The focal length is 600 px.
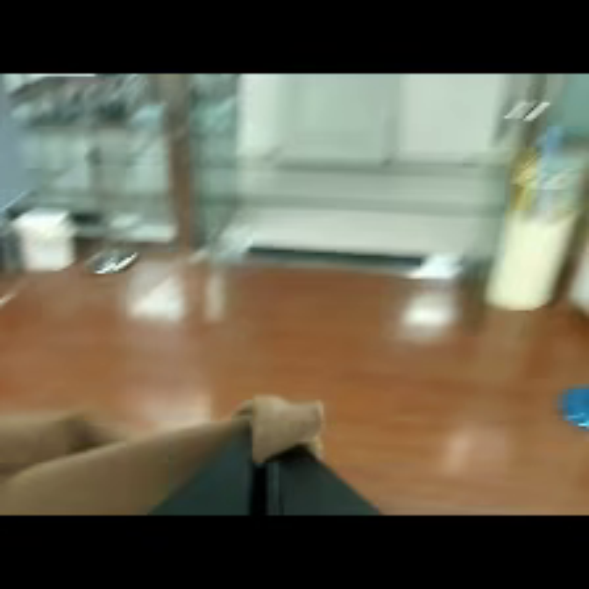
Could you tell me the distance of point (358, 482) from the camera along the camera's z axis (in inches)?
37.58
